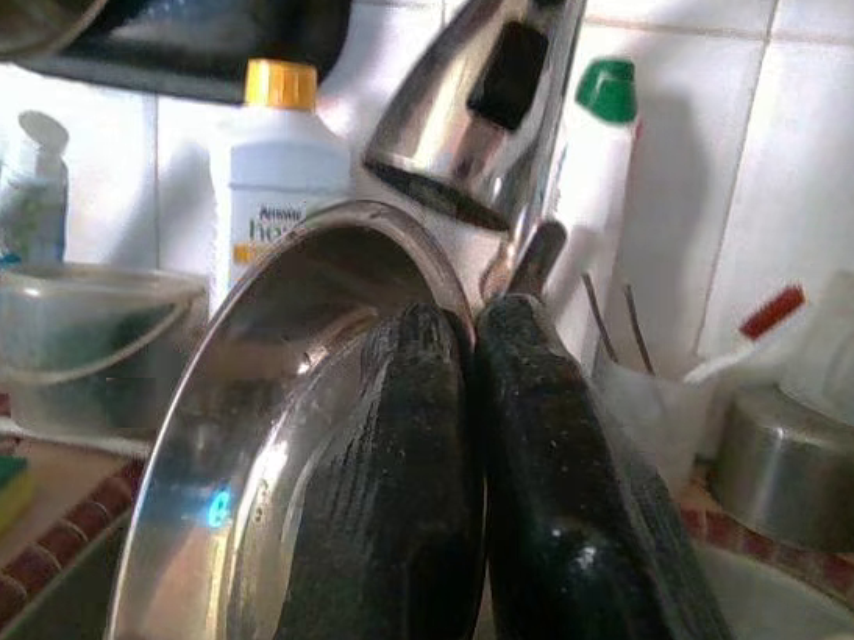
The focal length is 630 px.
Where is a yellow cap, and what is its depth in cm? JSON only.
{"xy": [275, 83], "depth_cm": 34.2}
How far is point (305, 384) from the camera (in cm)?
19.8
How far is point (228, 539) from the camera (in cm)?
19.5
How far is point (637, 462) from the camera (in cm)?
6.4
